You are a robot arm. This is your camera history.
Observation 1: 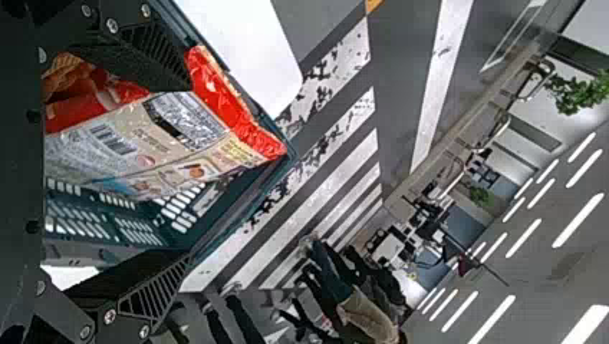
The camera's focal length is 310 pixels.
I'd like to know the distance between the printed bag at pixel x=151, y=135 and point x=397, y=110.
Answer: ~3.34 m
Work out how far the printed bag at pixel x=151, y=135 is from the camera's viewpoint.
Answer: ~0.24 m
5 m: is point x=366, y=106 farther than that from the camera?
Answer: No
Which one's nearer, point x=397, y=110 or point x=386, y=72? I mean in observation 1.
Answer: Point x=386, y=72
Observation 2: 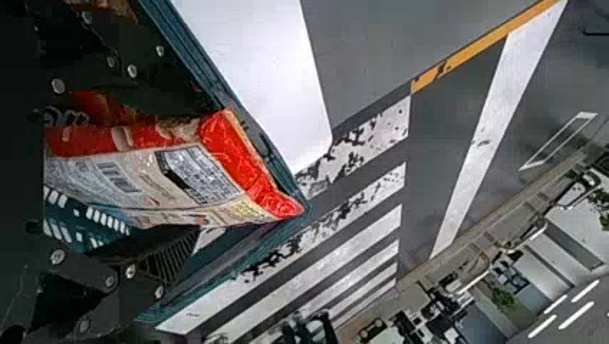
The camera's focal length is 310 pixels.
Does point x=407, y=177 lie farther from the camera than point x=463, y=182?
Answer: No
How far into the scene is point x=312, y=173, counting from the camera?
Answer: ~1.94 m
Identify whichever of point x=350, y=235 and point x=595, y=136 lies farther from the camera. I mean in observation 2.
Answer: Point x=595, y=136
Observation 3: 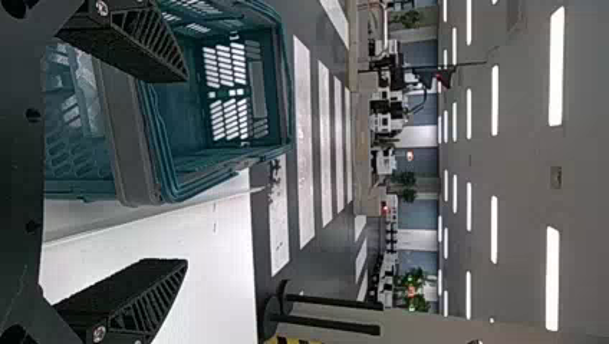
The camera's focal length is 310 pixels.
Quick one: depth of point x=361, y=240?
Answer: ~7.66 m
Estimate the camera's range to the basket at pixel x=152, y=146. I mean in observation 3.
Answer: ~0.22 m
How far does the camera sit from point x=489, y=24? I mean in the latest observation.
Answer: ~6.02 m
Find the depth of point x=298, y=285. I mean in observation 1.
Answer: ~5.47 m
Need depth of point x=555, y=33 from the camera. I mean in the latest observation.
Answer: ~3.38 m
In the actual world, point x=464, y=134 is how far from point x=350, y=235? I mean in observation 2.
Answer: ~1.39 m
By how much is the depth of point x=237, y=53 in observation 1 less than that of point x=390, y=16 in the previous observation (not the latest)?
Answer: 0.98 m
